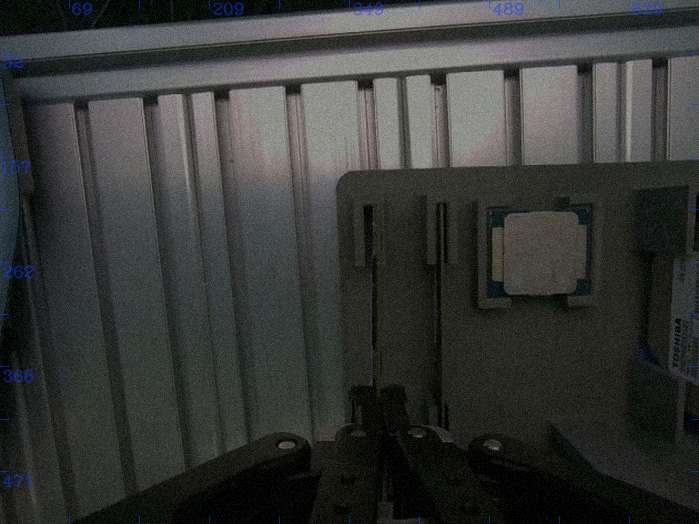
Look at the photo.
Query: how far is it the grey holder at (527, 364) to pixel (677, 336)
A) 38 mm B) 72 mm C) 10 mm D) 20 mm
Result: B)
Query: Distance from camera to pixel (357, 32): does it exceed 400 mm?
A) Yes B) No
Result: B)
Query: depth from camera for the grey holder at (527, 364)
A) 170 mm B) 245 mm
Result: B)
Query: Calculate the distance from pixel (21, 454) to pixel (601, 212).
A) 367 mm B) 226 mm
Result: A)
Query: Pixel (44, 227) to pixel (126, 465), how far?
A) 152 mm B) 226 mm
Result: A)
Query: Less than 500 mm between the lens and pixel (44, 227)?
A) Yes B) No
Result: A)
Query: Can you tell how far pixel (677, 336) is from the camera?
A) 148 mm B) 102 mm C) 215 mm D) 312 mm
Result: C)
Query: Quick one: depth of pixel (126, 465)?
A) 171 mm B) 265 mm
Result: B)
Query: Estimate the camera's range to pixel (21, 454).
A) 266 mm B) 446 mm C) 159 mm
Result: A)
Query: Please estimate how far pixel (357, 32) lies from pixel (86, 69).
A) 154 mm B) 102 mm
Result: A)
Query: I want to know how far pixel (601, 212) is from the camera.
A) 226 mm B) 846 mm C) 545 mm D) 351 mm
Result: A)
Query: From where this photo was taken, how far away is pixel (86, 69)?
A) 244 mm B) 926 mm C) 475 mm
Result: A)
